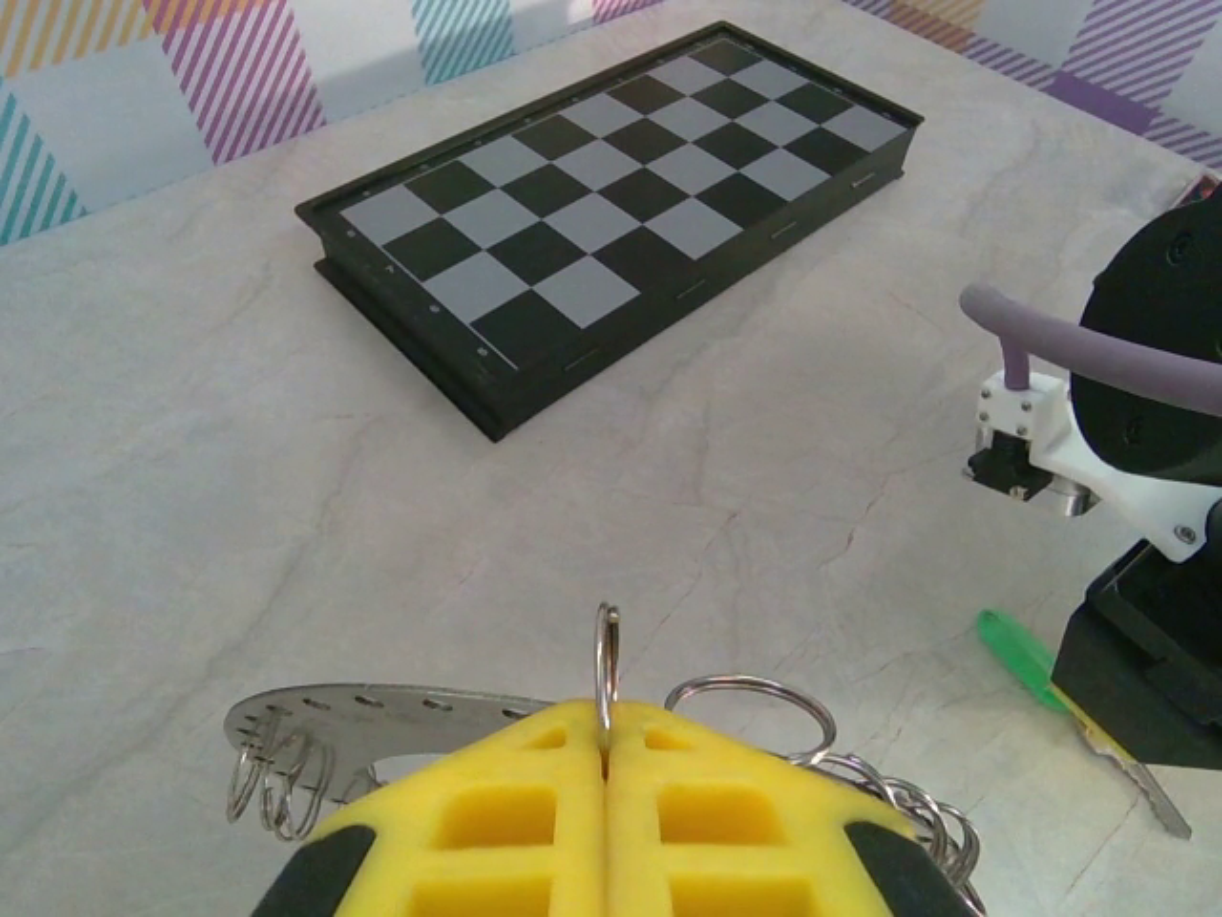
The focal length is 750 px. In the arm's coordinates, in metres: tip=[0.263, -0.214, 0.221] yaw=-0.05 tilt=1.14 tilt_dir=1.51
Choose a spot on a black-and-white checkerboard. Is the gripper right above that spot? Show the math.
Black-and-white checkerboard: at (531, 234)
Spot straight below the gripper: below the image
Gap right in the image: about -0.034 m
Gap up in the image: about 0.322 m
Image right, in the arm's axes = (cos(yaw), sin(yaw)) = (cos(-0.05), sin(-0.05)) = (0.999, -0.050)
Image up, in the arm's axes = (-sin(yaw), cos(yaw)) = (0.050, 0.999)
Move = gap right * image right + gap up * image up = -0.034 * (0.999, -0.050) + 0.322 * (0.050, 0.999) = (-0.018, 0.323) m
Target = tip + move = (0.263, -0.214) + (-0.018, 0.323) = (0.245, 0.109) m
Length of the move = sqrt((-0.018)^2 + 0.323^2) = 0.324 m
Lined up (within 0.02 m)? 0.324 >= 0.02, so no
